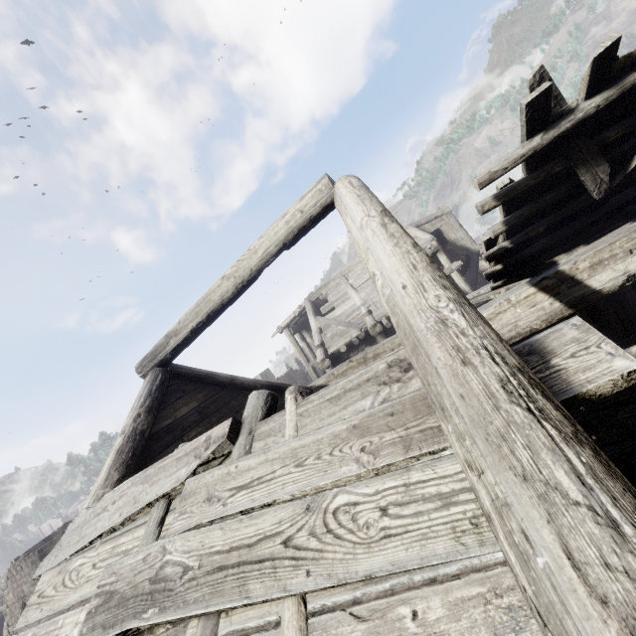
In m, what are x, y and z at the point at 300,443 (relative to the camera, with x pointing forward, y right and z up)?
(2.21, -0.12, -0.87)

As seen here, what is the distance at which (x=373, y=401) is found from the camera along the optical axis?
218 centimetres

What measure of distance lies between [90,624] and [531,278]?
7.83 metres

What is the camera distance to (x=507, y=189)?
523 centimetres

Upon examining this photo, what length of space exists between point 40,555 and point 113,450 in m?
30.0

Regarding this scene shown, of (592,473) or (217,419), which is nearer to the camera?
(592,473)

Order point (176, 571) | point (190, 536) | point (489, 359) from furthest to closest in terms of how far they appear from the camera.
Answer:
1. point (190, 536)
2. point (176, 571)
3. point (489, 359)

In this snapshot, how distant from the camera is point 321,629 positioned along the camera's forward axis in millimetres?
1418

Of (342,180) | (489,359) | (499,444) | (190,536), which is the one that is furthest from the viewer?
(342,180)

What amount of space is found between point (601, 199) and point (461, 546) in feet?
24.5

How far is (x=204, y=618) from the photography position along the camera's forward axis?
1748mm

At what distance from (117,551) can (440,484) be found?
113 inches

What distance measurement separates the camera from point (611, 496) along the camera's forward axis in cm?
94

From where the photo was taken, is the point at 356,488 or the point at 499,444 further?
the point at 356,488

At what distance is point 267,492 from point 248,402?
1153mm

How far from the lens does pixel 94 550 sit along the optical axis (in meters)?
2.95

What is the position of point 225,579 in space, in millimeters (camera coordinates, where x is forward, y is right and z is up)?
(1698, -496, -1398)

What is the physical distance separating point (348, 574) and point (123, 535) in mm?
2484

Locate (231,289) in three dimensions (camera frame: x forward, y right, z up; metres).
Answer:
(5.16, -1.41, 0.46)

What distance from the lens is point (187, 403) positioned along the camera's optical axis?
6.11 m

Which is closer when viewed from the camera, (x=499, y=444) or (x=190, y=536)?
(x=499, y=444)

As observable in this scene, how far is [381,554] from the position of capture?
4.60 feet

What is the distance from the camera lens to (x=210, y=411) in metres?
6.44
